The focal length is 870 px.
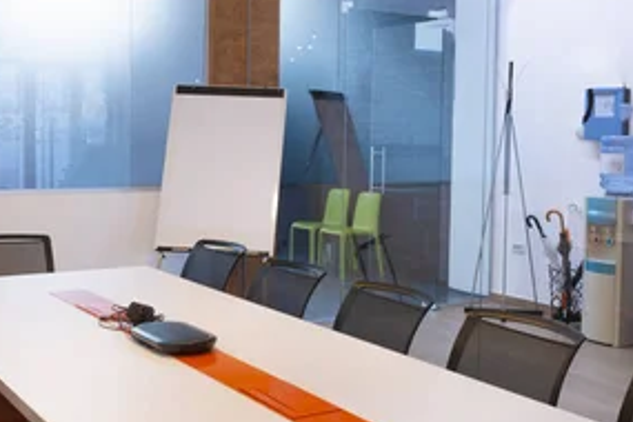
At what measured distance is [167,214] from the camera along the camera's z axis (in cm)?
620

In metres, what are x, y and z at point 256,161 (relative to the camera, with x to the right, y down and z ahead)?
(-0.42, -0.35, 6.19)

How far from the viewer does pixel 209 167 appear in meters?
6.19

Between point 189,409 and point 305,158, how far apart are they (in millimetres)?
4523

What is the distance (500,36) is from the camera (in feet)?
24.7

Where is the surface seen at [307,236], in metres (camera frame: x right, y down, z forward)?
(-0.06, 0.20, 6.90)

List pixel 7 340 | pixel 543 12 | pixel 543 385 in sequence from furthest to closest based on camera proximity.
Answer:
pixel 543 12
pixel 7 340
pixel 543 385

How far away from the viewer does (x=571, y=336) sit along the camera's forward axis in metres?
2.68

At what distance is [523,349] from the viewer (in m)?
2.83

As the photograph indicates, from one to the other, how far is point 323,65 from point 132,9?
1.47 metres

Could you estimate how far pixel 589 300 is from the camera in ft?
21.1

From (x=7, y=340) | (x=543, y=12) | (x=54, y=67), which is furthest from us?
(x=543, y=12)

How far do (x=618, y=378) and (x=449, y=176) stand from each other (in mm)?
2371

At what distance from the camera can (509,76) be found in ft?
24.5

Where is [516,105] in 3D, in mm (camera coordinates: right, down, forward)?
(1723, -909, 7416)

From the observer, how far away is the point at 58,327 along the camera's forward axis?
345cm

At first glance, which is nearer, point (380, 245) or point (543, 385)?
point (543, 385)

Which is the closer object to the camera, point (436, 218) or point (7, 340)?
point (7, 340)

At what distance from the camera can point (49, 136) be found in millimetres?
6117

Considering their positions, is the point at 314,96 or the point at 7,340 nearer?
the point at 7,340

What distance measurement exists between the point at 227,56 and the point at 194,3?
48 cm

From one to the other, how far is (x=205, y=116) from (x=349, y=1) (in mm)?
1443

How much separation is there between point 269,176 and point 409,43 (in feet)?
5.42
